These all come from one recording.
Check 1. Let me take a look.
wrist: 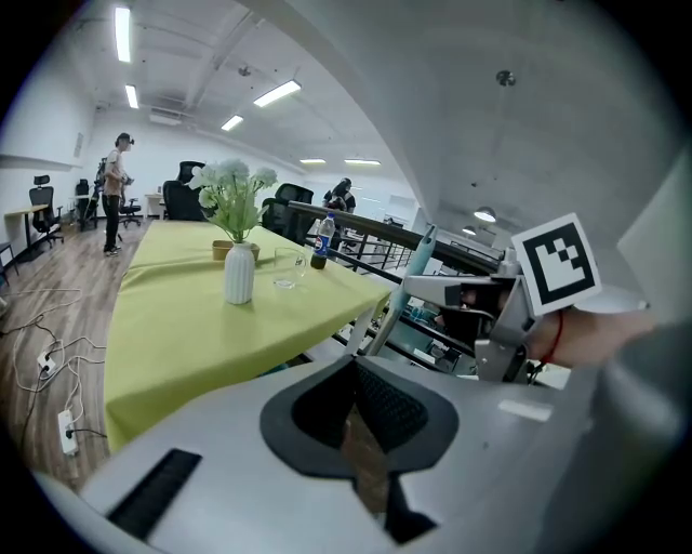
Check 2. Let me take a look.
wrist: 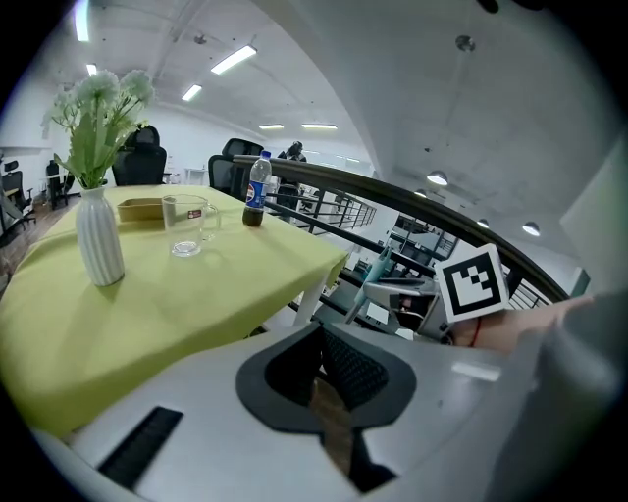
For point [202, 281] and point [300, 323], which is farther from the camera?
point [300, 323]
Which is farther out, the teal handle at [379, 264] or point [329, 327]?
the teal handle at [379, 264]
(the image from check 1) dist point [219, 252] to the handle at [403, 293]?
54.6cm
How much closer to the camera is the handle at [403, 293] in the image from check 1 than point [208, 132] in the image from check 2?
303.3cm
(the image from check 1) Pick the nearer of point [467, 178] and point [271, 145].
point [467, 178]
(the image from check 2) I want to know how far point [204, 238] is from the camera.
29.0cm
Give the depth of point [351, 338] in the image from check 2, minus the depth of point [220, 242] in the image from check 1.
-40.6cm
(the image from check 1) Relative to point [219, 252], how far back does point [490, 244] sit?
451.4cm
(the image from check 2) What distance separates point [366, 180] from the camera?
50.0cm
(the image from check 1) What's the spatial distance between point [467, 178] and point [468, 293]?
435.7cm
